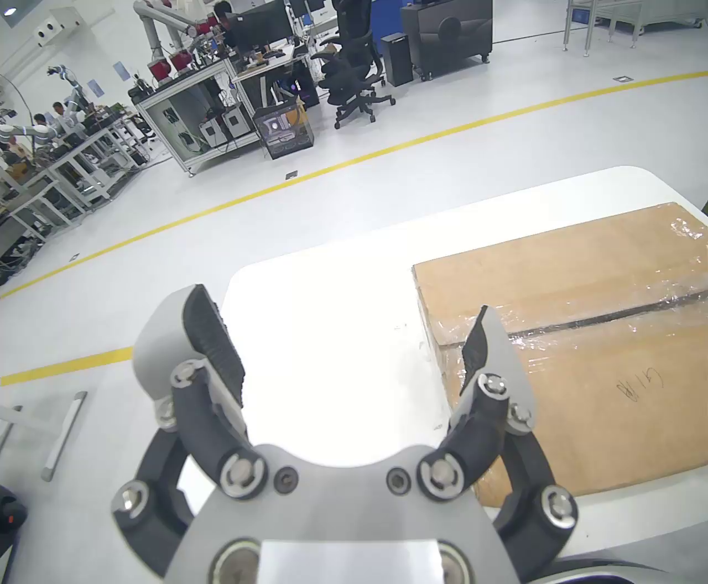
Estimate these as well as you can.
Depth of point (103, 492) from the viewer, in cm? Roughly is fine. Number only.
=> 106
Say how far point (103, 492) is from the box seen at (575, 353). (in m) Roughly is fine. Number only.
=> 1.73
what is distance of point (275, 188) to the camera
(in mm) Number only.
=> 2355
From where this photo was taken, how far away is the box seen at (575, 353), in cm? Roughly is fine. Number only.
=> 22
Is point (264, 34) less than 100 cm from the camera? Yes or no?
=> no
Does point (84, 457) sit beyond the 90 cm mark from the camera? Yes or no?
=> yes
